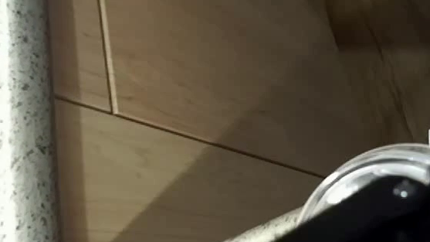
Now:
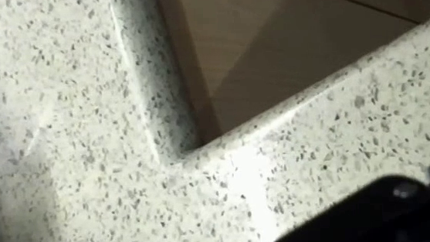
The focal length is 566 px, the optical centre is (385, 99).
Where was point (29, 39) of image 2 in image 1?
out of view
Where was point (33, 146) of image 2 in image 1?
out of view
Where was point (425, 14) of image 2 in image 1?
hidden
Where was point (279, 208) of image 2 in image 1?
out of view
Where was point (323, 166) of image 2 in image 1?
out of view
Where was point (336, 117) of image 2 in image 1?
out of view
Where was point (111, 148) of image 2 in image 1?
out of view
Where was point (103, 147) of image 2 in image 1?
out of view
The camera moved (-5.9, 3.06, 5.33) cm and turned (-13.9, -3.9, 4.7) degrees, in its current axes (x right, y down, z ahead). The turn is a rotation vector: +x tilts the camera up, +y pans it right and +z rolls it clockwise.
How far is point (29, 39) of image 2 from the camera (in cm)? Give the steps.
Same point in image 1: out of view, so can't triangulate
Depth by eye ≈ 38.5 cm
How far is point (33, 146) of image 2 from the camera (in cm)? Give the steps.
Same point in image 1: out of view, so can't triangulate
Depth by eye ≈ 38.0 cm
